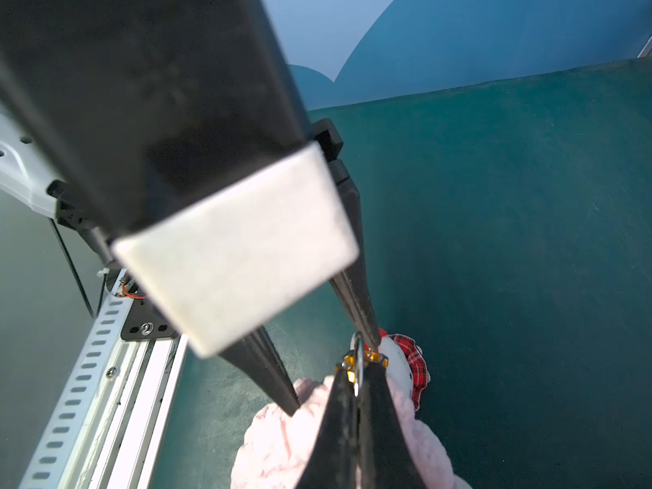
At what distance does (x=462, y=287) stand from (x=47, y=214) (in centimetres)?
40.7

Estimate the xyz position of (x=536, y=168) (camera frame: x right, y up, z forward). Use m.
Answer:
(0.285, 0.096, 0.347)

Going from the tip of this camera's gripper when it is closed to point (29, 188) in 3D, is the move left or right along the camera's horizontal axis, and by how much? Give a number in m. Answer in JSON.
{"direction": "left", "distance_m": 0.256}

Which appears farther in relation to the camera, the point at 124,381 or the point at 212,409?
the point at 124,381

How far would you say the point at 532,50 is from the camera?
1.380ft

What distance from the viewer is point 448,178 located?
368 mm

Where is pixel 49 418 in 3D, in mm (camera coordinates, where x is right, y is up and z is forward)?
(-290, -171, 318)

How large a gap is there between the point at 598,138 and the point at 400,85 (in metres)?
0.303

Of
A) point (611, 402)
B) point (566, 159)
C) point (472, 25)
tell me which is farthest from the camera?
point (472, 25)

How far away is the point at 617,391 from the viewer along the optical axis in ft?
0.725

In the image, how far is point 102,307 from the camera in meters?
0.378

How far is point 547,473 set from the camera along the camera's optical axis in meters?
0.208

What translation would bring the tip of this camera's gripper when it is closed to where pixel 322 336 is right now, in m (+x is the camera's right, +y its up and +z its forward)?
(-0.014, -0.044, 0.203)

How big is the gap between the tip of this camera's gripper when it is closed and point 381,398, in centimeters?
2.1

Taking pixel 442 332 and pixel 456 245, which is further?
pixel 456 245

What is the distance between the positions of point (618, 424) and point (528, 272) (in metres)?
0.130

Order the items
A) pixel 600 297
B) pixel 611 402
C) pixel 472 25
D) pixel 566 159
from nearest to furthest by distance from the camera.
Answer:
pixel 611 402 → pixel 600 297 → pixel 566 159 → pixel 472 25

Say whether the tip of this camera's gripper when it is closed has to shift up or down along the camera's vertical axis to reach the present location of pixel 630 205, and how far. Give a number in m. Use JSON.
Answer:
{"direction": "up", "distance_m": 0.089}

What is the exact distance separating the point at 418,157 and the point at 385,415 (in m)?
0.387

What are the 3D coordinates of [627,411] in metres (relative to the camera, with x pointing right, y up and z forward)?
(0.247, -0.128, 0.214)

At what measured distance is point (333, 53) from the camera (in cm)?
44.7

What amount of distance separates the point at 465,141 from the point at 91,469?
1.850ft

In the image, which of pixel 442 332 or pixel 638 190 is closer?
pixel 442 332

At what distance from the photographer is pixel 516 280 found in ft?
0.927

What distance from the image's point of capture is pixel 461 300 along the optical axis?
11.23 inches

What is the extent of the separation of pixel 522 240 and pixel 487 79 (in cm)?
31.5

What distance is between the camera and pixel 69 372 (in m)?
0.341
